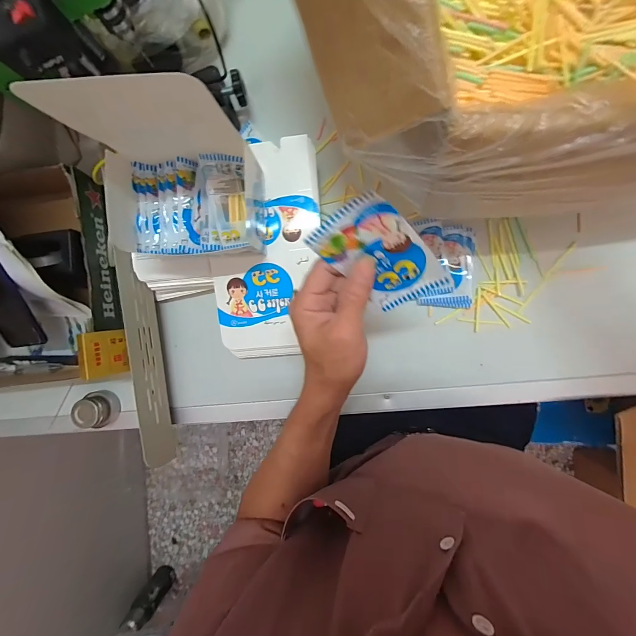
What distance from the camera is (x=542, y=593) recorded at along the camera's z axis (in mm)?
190

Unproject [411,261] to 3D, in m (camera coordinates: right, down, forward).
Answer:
(0.073, -0.044, 0.251)

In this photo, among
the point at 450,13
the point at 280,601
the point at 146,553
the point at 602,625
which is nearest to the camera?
the point at 602,625

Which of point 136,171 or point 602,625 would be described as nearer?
point 602,625

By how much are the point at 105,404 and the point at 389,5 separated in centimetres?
52.8

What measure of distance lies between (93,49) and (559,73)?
445 millimetres

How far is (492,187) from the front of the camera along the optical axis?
286 millimetres

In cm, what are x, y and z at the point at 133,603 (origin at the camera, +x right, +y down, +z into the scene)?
(-60.3, 93.4, 105.4)

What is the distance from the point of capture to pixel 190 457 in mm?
1124

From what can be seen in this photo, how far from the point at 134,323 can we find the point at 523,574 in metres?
0.44

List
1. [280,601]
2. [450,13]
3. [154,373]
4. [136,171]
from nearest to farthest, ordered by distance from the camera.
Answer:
[280,601] → [450,13] → [136,171] → [154,373]

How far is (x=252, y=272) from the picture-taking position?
40.8 cm

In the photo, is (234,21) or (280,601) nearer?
(280,601)

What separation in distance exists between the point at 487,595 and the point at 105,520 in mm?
1163

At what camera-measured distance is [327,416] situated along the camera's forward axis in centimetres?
29.9

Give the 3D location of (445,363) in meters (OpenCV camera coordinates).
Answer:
(0.217, 0.078, 0.547)

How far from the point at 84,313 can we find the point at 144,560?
3.574 feet

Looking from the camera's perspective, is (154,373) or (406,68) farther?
(154,373)

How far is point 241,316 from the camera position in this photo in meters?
0.42

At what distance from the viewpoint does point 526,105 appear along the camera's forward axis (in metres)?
0.22

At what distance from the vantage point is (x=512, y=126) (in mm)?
224

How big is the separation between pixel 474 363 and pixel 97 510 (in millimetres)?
1107

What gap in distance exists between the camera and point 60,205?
0.55 meters
